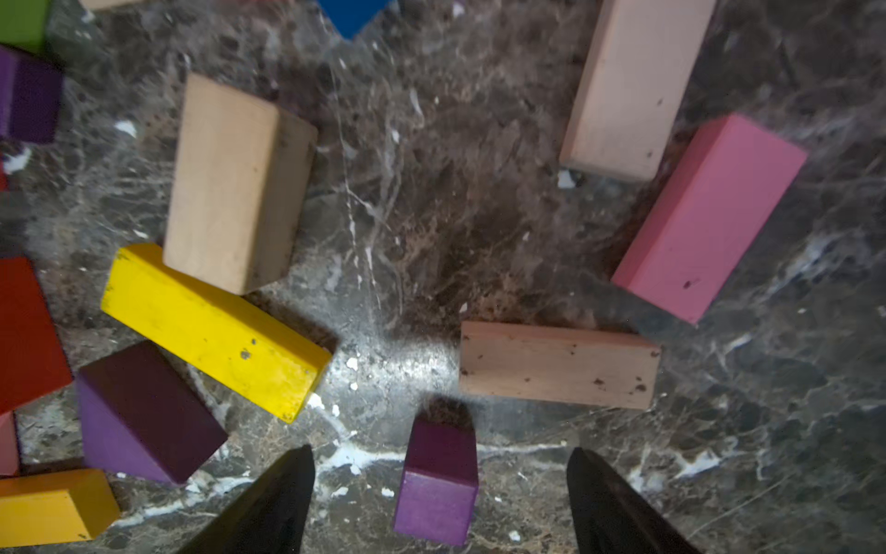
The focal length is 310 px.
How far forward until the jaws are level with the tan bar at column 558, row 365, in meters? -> around 0.03 m
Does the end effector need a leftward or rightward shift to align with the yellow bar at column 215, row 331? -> left
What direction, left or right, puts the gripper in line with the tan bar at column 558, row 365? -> right
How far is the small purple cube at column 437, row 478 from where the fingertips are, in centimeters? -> around 3 cm
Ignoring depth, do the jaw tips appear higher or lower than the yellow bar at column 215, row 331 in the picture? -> lower
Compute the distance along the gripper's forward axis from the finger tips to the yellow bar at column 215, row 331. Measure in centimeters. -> around 4 cm
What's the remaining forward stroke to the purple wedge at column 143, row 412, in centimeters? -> around 3 cm
